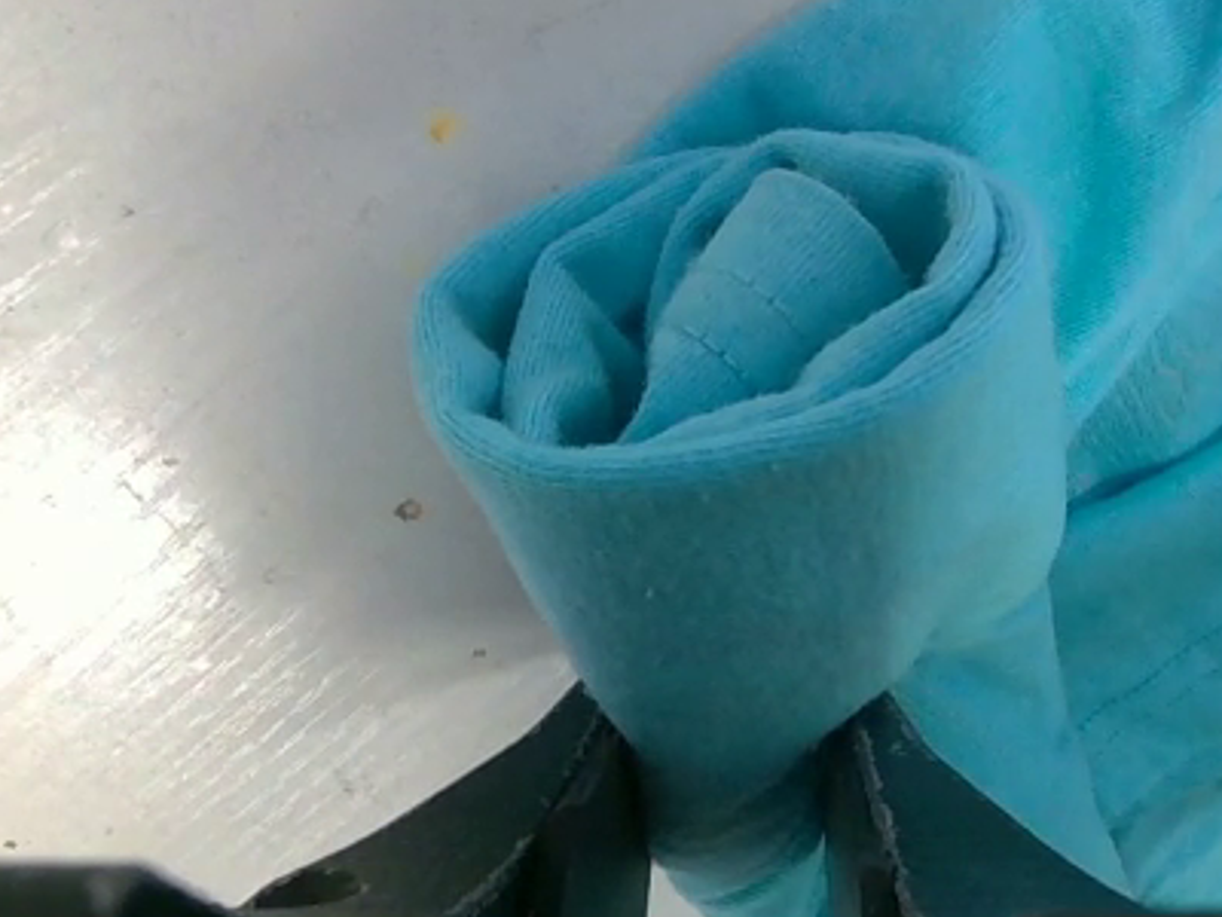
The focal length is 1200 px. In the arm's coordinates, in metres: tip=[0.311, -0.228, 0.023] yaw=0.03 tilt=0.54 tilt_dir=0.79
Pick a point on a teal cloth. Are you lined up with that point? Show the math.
Teal cloth: pixel (1147, 353)
Going straight down, the gripper lands at: (745, 672)
Offset right in the image ≈ 0.060 m
Offset up in the image ≈ 0.031 m
Image right, in the arm's axes = (cos(yaw), sin(yaw)) = (cos(0.03), sin(0.03)) = (1.000, 0.030)
Image up, in the arm's axes = (-sin(yaw), cos(yaw)) = (-0.030, 1.000)
Move = offset right · image right + offset up · image up = 0.060 · (1.000, 0.030) + 0.031 · (-0.030, 1.000) = (0.059, 0.033) m
Target = tip + move = (0.311, -0.228) + (0.059, 0.033) = (0.370, -0.195) m
Length of the move = √(0.059² + 0.033²) = 0.068 m
Lined up (within 0.02 m)? 0.068 ≥ 0.02, so no
